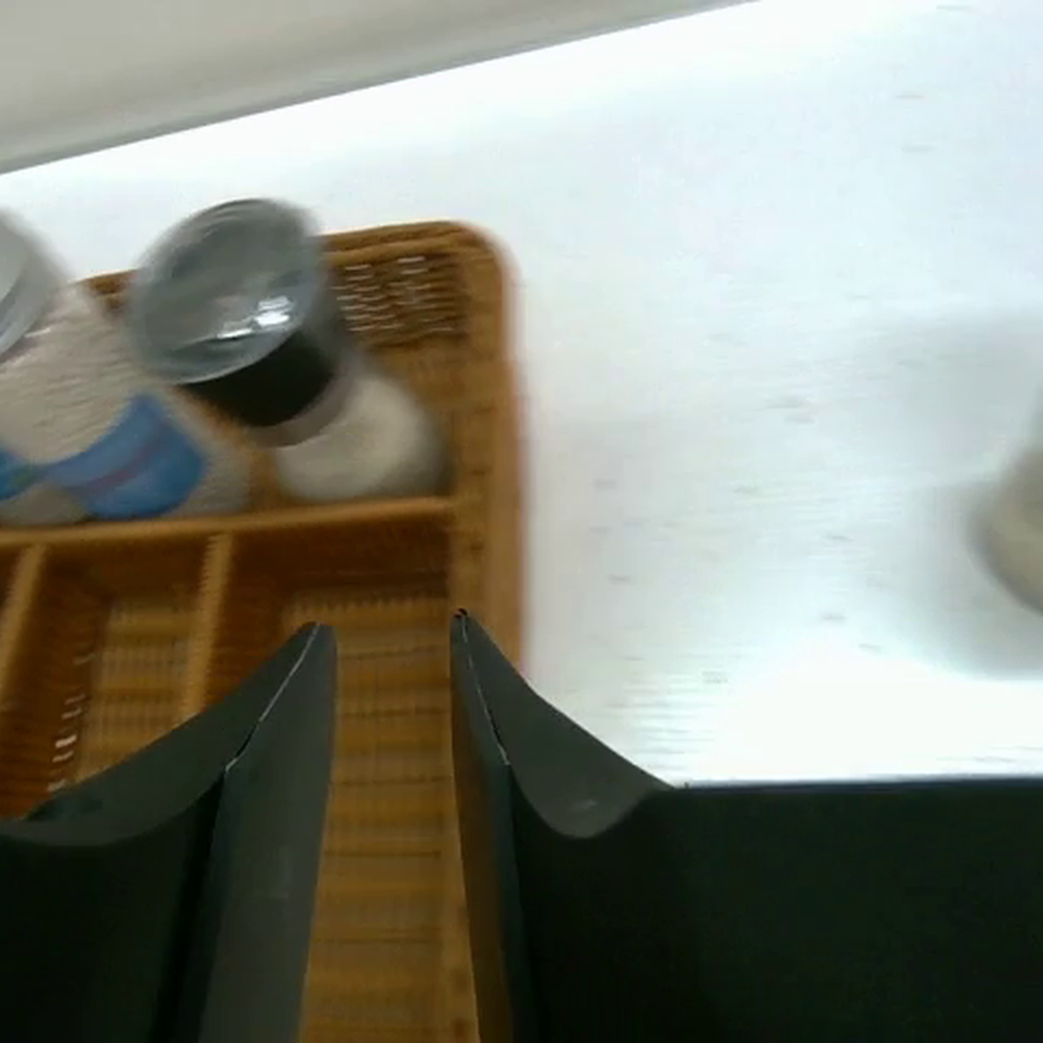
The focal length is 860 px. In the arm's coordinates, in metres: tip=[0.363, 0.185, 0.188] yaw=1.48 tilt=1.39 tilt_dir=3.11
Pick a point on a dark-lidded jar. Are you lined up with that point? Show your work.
Dark-lidded jar: at (233, 316)
Spot straight below the gripper: (557, 815)
Offset right in the picture ≈ -0.054 m
Offset up in the picture ≈ 0.108 m
Picture right, in the arm's axes = (cos(yaw), sin(yaw)) = (cos(1.48), sin(1.48)) = (0.091, 0.996)
Picture up, in the arm's axes = (-sin(yaw), cos(yaw)) = (-0.996, 0.091)
Move = offset right × picture right + offset up × picture up = -0.054 × (0.091, 0.996) + 0.108 × (-0.996, 0.091) = (-0.112, -0.044) m
Goal = tip + move = (0.363, 0.185) + (-0.112, -0.044) = (0.251, 0.141) m
Distance to move = √((-0.112)² + (-0.044)²) = 0.120 m
Lined up (within 0.02 m)? 0.120 ≥ 0.02, so no
